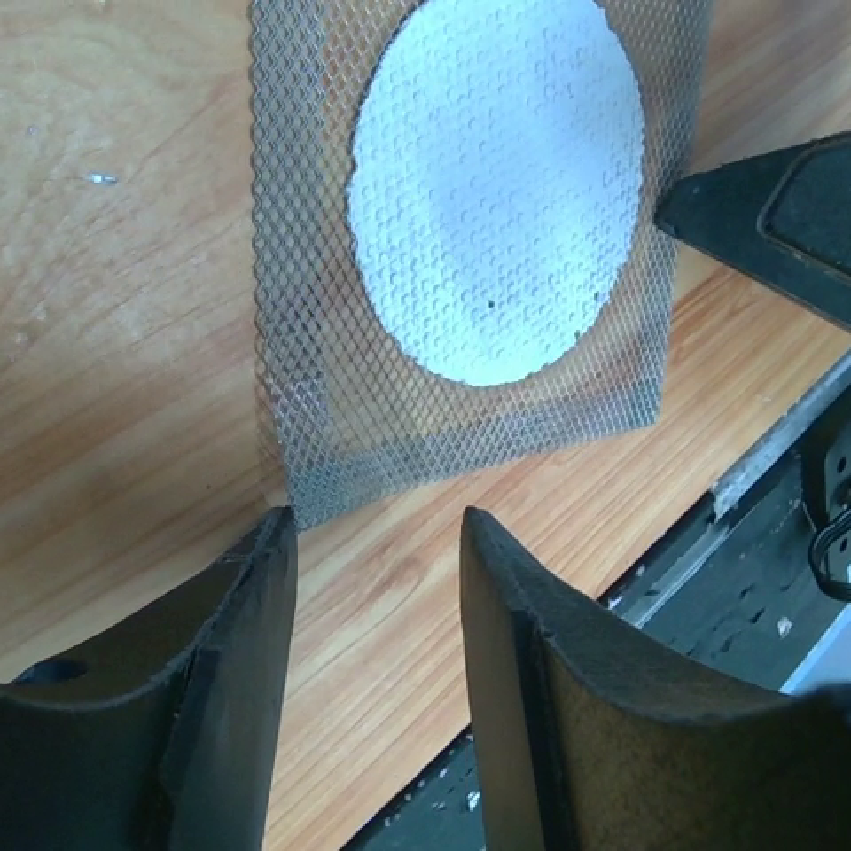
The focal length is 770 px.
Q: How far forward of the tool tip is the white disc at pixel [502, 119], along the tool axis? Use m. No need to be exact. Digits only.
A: 0.07
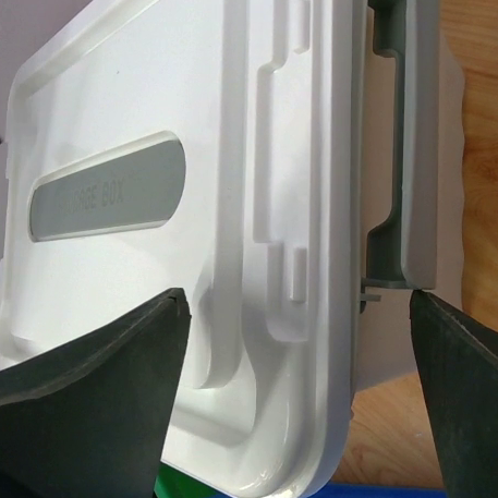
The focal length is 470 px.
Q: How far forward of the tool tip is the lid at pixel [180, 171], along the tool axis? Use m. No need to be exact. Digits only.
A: 0.05
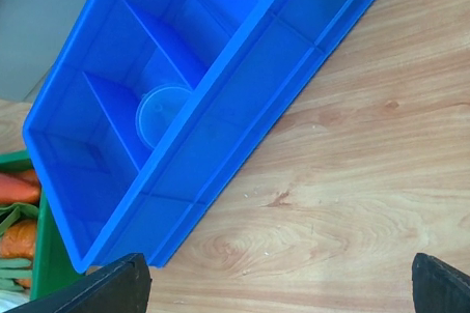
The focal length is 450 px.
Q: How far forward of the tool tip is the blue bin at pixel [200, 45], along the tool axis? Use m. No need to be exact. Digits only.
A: 0.31
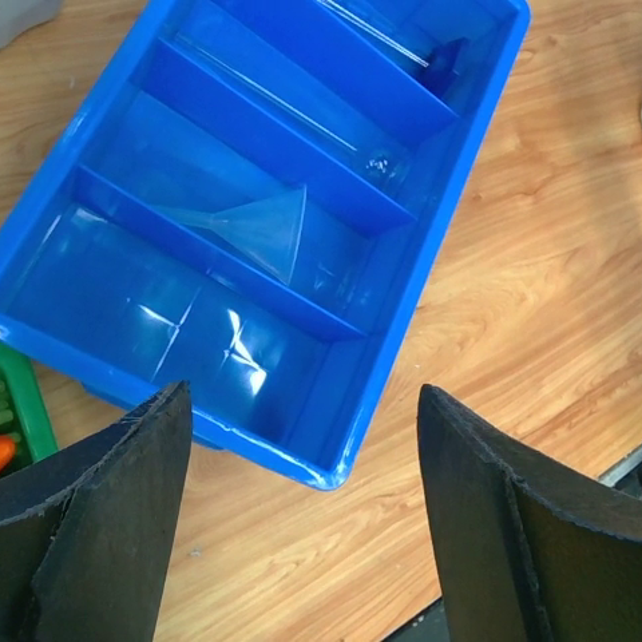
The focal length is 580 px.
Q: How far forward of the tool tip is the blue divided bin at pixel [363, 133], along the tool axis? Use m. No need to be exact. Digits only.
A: 0.29
